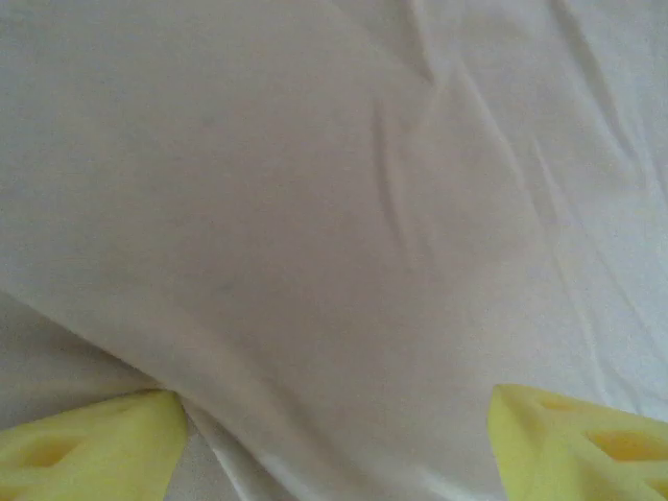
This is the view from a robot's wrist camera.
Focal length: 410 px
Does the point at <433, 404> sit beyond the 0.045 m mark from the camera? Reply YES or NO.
YES

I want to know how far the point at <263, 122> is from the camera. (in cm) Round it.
about 8 cm

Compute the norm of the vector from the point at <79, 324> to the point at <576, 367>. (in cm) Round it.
about 14 cm

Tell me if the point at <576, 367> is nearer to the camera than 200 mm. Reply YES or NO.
YES

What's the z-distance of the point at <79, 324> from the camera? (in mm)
about 80 mm

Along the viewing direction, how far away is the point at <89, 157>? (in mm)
about 76 mm

